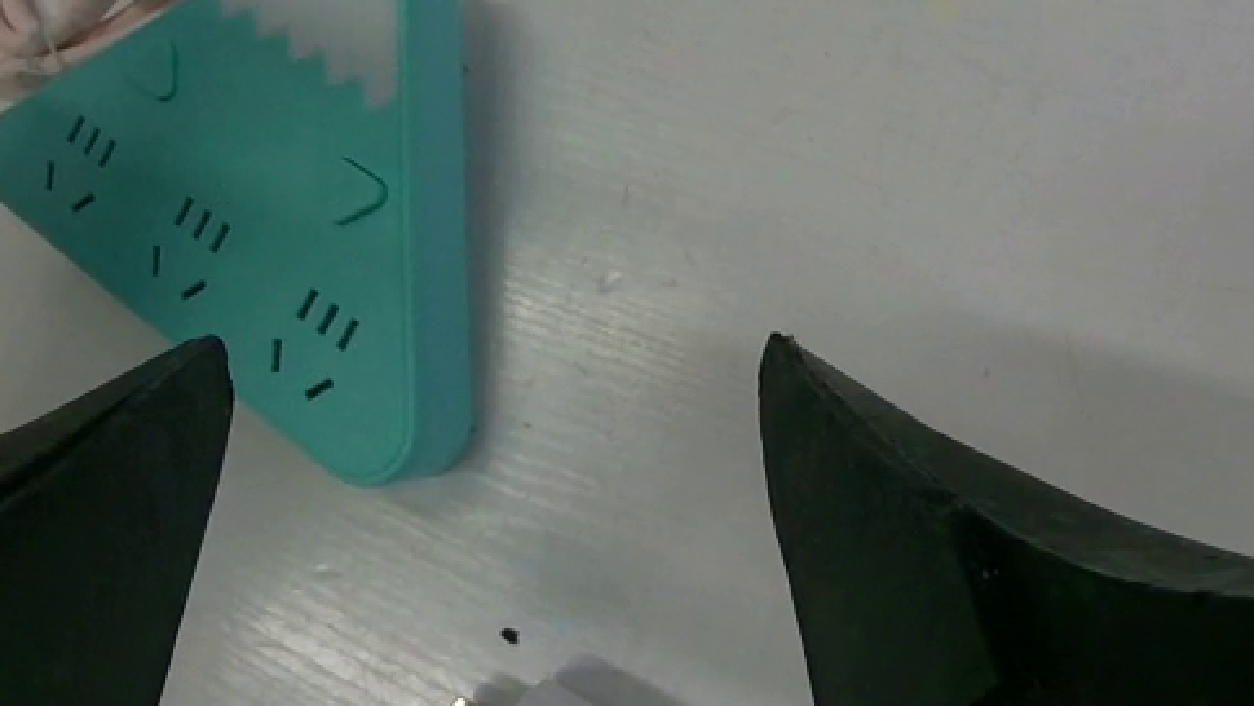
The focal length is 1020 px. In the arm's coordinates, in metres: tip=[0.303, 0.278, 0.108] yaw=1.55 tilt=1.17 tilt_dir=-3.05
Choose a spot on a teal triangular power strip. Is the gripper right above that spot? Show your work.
Teal triangular power strip: pixel (249, 166)
Going straight down, the gripper lands at: (614, 432)
Error right in the image ≈ -0.077 m
Error up in the image ≈ 0.059 m
Image right, in the arm's axes = (cos(yaw), sin(yaw)) = (cos(1.55), sin(1.55)) = (0.021, 1.000)
Image up, in the arm's axes = (-sin(yaw), cos(yaw)) = (-1.000, 0.021)
Move = error right × image right + error up × image up = -0.077 × (0.021, 1.000) + 0.059 × (-1.000, 0.021) = (-0.061, -0.076) m
New position = tip + move = (0.303, 0.278) + (-0.061, -0.076) = (0.242, 0.202) m
Length of the move = √((-0.061)² + (-0.076)²) = 0.097 m
Lined up (within 0.02 m)? 0.097 ≥ 0.02, so no
